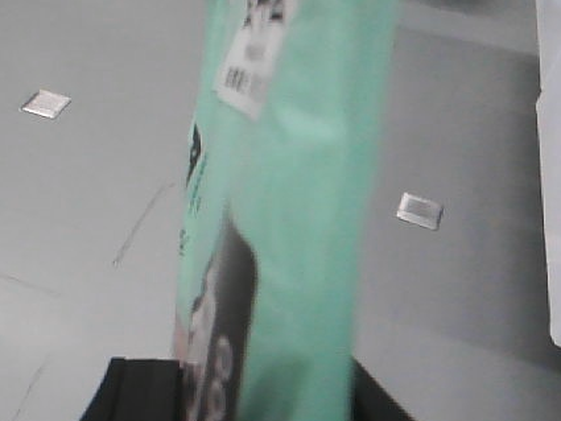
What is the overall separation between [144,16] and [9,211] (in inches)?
42.63

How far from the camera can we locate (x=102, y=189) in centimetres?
169.4

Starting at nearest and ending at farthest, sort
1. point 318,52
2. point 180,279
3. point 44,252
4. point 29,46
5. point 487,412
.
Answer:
1. point 318,52
2. point 180,279
3. point 487,412
4. point 44,252
5. point 29,46

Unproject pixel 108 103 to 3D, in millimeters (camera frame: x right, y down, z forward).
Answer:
(-522, -326, 1971)

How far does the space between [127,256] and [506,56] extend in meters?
1.672

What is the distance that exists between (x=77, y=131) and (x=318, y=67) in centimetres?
186.6

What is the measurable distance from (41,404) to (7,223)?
517 mm

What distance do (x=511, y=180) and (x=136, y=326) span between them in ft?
3.840

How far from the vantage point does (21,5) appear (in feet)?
7.655

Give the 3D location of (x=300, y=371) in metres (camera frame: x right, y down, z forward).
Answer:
(0.003, 0.023, 0.094)

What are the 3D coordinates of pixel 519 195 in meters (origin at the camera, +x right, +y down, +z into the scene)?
(0.666, -0.039, 1.905)

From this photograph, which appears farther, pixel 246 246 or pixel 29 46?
pixel 29 46

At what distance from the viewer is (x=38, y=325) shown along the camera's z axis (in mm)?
1361

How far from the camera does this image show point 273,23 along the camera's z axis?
0.359 ft

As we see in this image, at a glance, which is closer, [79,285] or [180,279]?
[180,279]

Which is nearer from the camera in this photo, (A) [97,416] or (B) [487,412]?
(A) [97,416]

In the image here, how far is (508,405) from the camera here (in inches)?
54.90

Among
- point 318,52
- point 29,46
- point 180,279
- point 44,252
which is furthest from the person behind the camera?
point 29,46

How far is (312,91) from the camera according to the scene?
0.322 ft

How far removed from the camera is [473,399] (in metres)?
1.392

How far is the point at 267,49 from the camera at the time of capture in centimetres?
11.1

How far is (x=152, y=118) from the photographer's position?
1949mm

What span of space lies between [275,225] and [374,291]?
149.7 cm
